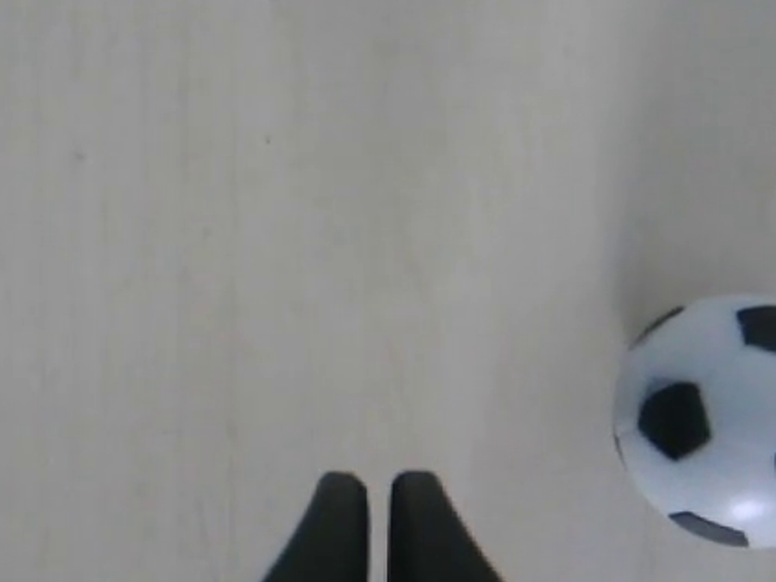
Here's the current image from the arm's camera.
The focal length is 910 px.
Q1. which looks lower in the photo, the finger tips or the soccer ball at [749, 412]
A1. In the photo, the finger tips appear lower than the soccer ball at [749, 412].

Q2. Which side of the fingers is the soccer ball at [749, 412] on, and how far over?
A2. 0.045 meters to the right, approximately.

